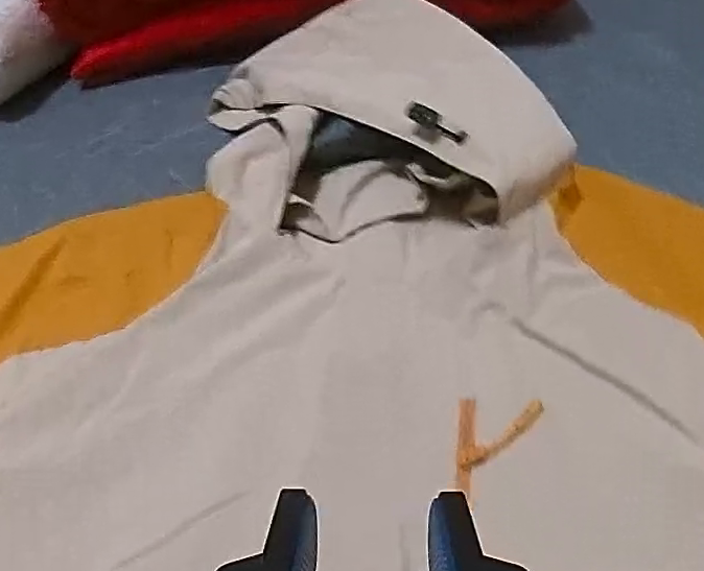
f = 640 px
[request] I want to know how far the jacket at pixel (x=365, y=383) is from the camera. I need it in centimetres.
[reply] 33.5 cm.
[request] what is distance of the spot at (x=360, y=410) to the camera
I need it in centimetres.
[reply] 32.6 cm.
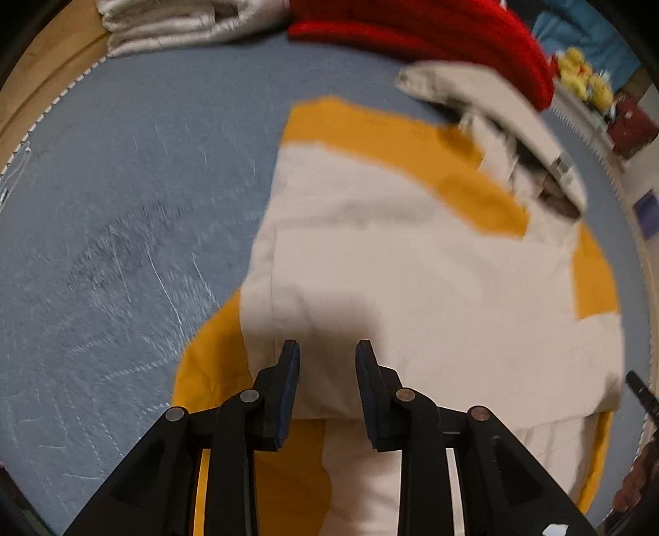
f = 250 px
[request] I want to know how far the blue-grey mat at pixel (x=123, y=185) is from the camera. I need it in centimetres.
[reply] 17.6 cm.
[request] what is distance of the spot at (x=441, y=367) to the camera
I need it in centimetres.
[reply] 15.3 cm.
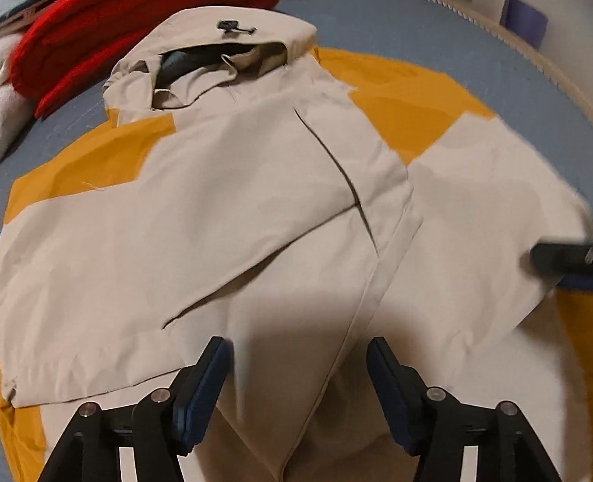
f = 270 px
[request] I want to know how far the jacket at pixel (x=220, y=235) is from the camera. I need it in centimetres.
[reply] 12.0 cm.
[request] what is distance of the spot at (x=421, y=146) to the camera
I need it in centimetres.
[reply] 18.3 cm.
